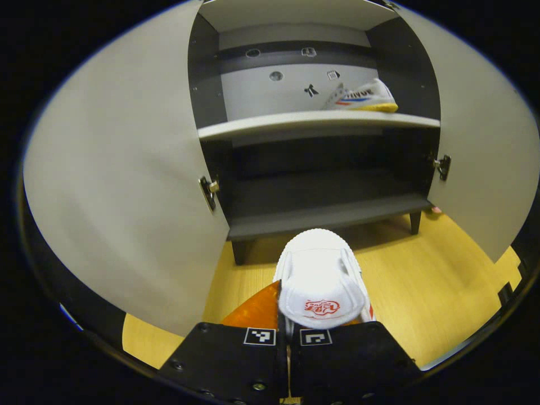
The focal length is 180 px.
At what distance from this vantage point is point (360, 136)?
1.443ft

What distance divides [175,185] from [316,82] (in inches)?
18.63

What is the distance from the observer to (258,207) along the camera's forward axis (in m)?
0.37

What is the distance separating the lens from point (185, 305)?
0.16 m

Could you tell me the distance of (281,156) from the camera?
48.1 centimetres

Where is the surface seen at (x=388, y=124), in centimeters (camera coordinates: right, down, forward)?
(22.0, -17.5, 25.9)

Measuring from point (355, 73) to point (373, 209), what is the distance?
463 mm

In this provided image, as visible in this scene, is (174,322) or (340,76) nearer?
(174,322)

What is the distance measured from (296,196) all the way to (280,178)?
116 millimetres

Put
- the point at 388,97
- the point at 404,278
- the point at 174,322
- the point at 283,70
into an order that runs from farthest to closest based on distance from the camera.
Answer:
the point at 283,70, the point at 404,278, the point at 388,97, the point at 174,322

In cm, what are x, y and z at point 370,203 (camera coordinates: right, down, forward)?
(19.1, 0.3, 30.6)

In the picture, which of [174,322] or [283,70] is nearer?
[174,322]

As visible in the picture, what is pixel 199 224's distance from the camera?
0.23 meters

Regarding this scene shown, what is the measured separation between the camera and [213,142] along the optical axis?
31.4 cm

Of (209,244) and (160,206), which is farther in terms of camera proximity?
(209,244)

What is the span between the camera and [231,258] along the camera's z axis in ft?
1.34

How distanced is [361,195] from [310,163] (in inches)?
7.85

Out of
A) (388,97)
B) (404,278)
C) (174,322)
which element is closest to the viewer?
(174,322)

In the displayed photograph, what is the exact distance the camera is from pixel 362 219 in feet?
0.90

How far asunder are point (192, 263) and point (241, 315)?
0.460 ft

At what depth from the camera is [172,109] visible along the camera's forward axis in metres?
0.17

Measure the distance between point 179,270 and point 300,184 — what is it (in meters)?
0.34

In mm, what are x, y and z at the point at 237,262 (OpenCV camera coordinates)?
(-77, 152, 383)
